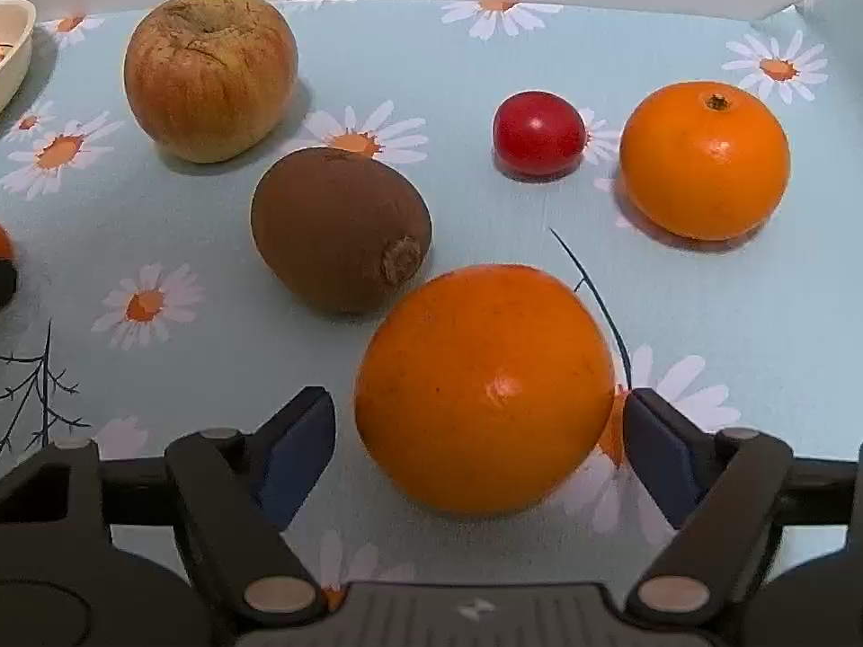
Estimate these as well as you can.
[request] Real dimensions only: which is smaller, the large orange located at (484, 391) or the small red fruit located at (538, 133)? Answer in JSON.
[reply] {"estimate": "small red fruit"}
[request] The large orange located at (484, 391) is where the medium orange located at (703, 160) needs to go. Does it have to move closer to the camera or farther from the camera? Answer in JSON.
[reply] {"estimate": "closer"}
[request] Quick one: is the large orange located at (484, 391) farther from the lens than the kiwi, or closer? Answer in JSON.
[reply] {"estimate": "closer"}
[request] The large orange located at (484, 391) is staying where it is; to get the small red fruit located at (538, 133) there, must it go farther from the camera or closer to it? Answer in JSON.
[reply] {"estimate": "closer"}
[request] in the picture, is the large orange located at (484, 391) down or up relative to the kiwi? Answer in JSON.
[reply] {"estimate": "down"}
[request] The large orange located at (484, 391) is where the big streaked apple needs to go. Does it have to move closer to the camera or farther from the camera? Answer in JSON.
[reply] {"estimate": "closer"}
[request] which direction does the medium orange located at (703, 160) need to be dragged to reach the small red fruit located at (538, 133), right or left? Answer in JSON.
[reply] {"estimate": "left"}
